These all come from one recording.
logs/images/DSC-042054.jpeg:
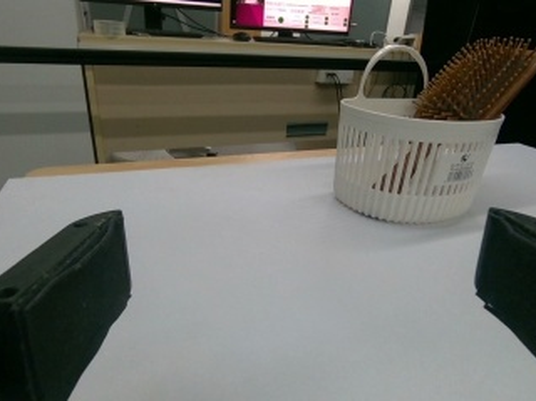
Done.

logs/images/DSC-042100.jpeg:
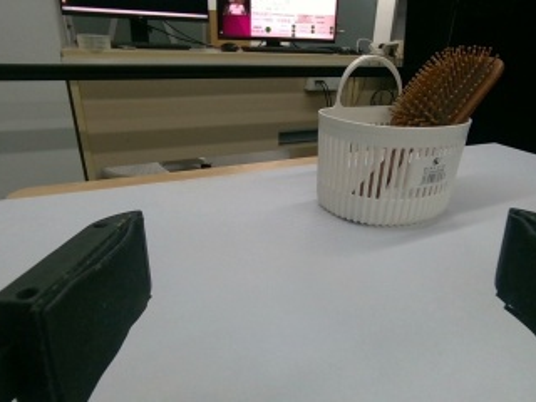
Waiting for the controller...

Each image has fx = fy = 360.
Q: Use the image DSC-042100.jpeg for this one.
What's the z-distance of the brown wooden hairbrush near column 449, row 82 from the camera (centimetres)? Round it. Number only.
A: 38
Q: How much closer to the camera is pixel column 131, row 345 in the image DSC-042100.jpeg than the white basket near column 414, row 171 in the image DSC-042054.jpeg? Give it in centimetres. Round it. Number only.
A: 11
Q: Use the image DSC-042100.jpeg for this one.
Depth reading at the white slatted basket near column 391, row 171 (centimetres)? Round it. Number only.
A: 33
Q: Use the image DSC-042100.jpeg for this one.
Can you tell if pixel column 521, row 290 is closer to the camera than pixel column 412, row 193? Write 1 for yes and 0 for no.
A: 1
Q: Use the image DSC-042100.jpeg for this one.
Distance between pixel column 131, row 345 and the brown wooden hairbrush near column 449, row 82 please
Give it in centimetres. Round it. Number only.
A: 39
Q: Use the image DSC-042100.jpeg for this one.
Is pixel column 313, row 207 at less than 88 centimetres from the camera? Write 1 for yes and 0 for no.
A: 1
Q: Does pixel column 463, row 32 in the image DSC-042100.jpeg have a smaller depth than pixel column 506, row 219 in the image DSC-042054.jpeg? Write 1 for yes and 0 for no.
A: 0
